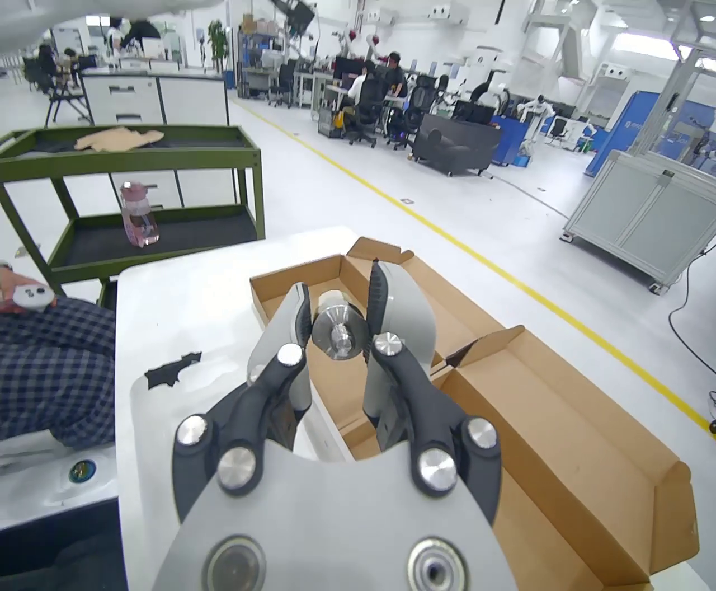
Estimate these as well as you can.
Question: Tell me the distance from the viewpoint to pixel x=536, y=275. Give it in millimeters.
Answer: 1852 millimeters

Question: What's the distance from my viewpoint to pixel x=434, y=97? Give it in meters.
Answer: 3.682 meters

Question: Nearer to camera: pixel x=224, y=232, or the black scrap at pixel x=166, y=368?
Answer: the black scrap at pixel x=166, y=368

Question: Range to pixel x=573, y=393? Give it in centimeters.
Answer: 45.1 centimeters

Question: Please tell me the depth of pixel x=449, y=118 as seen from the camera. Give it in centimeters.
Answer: 311.4 centimeters

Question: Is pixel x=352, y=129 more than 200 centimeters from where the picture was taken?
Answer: yep

